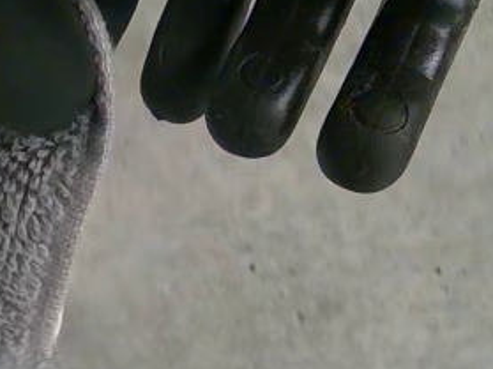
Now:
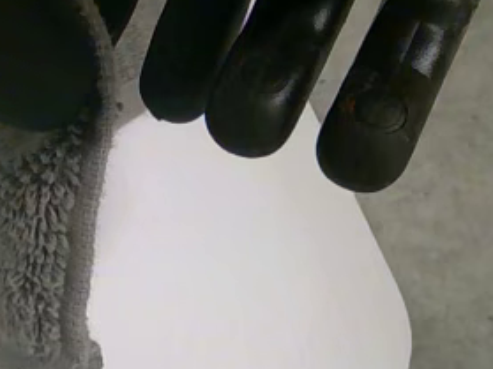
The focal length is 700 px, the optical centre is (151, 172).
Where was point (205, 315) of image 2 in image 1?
out of view
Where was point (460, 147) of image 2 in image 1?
[114, 164]
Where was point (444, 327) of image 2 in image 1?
[93, 315]
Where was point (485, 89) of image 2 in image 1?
[136, 118]
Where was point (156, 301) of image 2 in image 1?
out of view
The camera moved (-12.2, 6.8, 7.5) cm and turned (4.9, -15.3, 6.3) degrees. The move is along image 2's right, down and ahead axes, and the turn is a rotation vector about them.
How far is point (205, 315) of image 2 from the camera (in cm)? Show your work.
In image 1: out of view, so can't triangulate
Estimated depth ≈ 35.1 cm
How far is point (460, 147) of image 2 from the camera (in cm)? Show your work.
In image 1: (114, 164)
Lens distortion: small
With the camera's turn undone = (114, 164) rotated by (-4.9, 15.3, -6.3) degrees = (306, 218)
Disparity in x = 306 − 460 = -154 px
Pixels from centre = 306 − 151 = 155 px
Depth = (focal length × move right − pixels from centre × move ahead) / disparity = (700 × (-12.2) − 155 × 7.5) / (-154) = (-8540 − 1162.5) / (-154) = -9702.5 / (-154) = 63.0 cm
